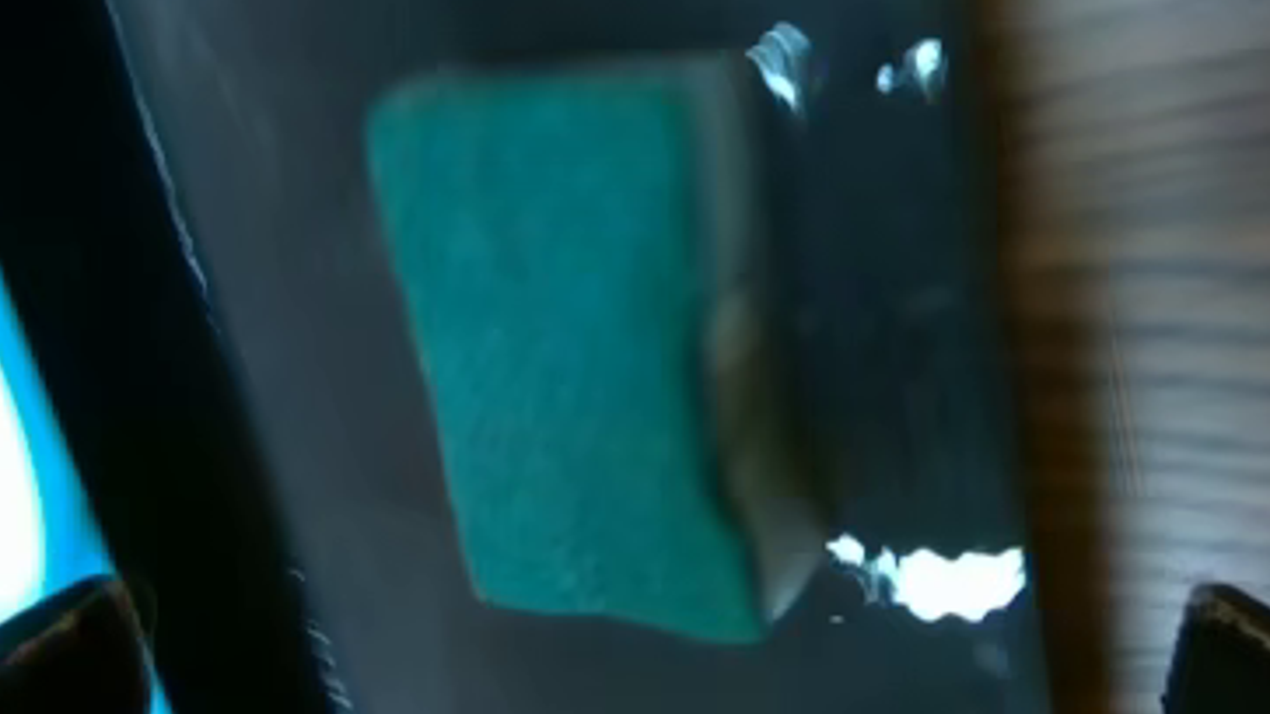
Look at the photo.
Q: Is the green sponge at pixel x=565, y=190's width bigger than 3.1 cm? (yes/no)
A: yes
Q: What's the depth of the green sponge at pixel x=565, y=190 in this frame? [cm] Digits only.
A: 16.1
